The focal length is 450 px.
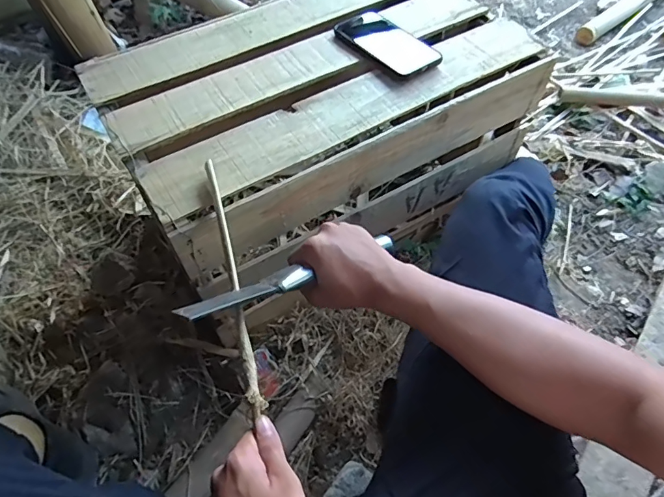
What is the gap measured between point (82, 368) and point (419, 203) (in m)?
0.641

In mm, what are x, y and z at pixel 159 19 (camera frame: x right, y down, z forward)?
(-501, -664, 1306)

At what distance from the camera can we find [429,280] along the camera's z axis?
0.443 metres

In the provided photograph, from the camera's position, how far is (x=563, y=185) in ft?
3.124

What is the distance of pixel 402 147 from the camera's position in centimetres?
60.6

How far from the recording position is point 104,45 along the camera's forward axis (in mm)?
1167

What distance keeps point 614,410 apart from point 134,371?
692 millimetres

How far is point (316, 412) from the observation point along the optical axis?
2.247 ft

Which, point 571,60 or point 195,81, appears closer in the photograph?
point 195,81

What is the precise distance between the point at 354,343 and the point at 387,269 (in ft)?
0.988

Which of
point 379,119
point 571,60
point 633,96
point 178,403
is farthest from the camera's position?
point 571,60

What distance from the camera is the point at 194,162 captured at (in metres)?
0.529

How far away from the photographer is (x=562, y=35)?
1307 millimetres

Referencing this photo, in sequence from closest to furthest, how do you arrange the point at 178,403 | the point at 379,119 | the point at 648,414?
the point at 648,414, the point at 379,119, the point at 178,403

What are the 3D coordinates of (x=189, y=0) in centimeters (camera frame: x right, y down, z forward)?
(-40.0, -69.6, 126.1)

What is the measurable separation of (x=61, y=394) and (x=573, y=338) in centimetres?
76.0

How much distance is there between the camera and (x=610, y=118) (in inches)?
41.56

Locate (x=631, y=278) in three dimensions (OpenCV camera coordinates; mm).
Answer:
(564, 57, 848)

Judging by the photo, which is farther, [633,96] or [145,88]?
[633,96]

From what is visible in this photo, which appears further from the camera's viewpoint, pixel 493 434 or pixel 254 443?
pixel 493 434

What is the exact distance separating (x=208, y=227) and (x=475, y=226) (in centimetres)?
30.0

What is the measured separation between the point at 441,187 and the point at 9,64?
43.43 inches

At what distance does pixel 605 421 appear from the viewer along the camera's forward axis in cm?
35.3
